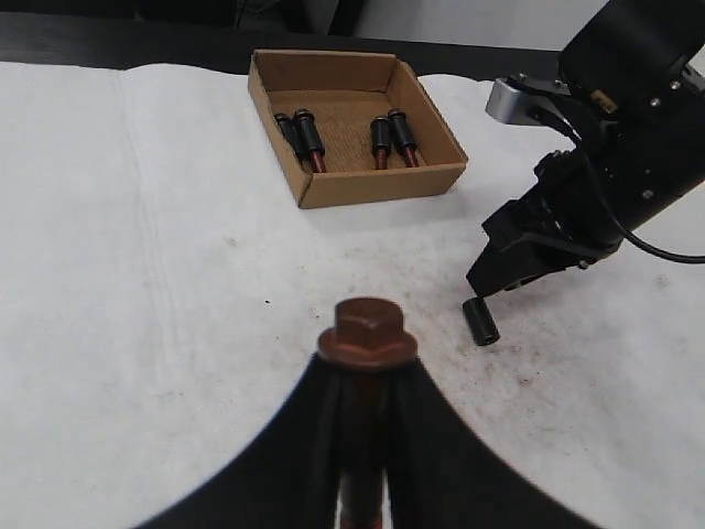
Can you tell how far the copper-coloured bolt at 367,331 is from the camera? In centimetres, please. 10.3
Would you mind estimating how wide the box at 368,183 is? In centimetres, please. 16.7
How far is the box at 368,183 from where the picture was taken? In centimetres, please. 44.3
